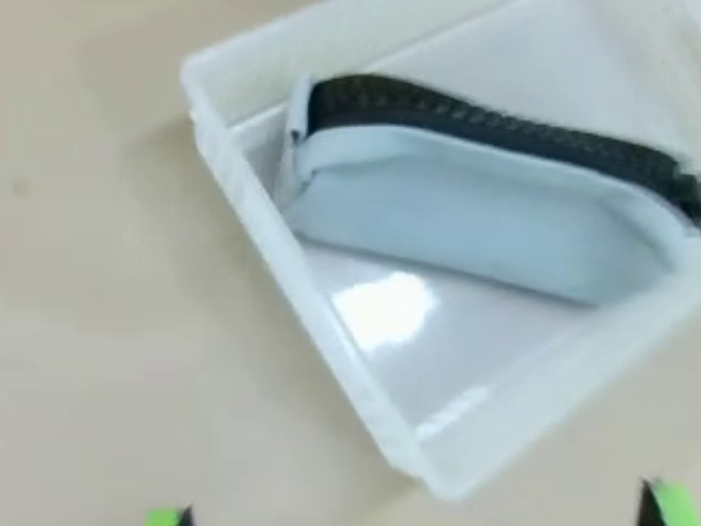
[request] If I'm looking through this camera, how far away is point x=466, y=463, in mm?
[reply] 360
[request] How distant is point x=595, y=166 from point x=7, y=184, in mm?
[reply] 282
[request] Can you tell how far point x=385, y=413 is from the camera, in mm?
[reply] 332
